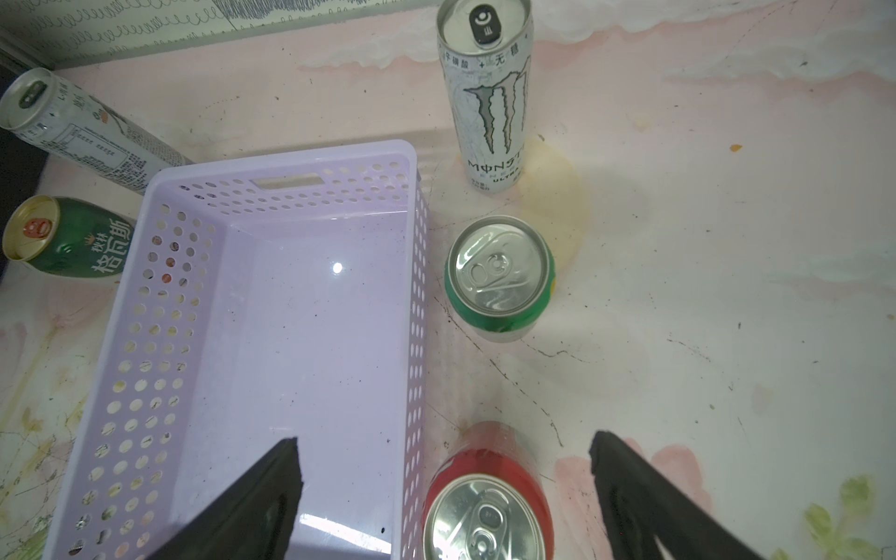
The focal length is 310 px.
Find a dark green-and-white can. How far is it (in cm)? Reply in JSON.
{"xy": [499, 265], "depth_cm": 17.3}
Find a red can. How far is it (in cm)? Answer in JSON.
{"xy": [486, 514], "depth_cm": 14.4}
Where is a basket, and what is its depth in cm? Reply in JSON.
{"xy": [266, 331], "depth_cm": 31.6}
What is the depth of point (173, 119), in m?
0.428
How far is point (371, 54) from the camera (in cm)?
38.9
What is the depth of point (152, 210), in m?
0.283
